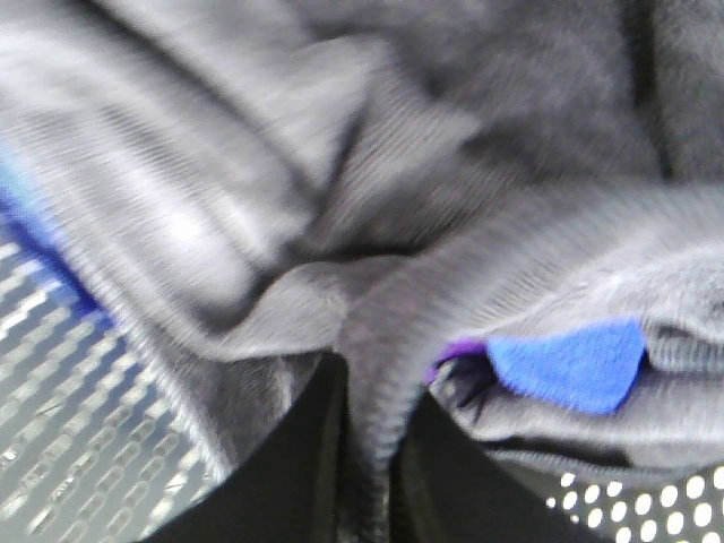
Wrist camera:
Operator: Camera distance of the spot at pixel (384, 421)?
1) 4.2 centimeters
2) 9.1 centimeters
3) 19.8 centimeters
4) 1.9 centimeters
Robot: 2
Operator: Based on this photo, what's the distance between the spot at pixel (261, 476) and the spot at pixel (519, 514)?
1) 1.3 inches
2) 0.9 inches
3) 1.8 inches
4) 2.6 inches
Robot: 1
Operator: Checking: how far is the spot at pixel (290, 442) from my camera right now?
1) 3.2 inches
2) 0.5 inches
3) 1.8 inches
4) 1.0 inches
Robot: 1
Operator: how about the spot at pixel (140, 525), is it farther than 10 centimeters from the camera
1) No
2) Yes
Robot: 2
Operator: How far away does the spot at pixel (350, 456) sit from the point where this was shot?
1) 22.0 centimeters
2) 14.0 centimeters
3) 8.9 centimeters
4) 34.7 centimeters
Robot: 3
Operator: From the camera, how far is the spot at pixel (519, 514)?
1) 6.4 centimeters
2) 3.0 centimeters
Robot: 1
